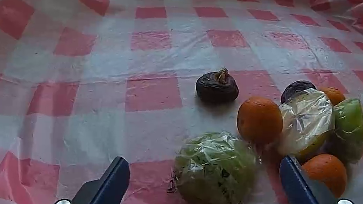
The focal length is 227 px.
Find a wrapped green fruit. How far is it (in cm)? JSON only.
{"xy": [216, 170], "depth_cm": 13.4}
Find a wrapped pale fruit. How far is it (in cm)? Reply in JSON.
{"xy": [306, 121], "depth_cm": 17.1}
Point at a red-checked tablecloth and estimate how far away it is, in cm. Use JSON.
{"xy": [150, 40], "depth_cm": 30.4}
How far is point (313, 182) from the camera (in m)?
0.087
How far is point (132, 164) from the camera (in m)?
0.167
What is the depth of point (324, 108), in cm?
16.6
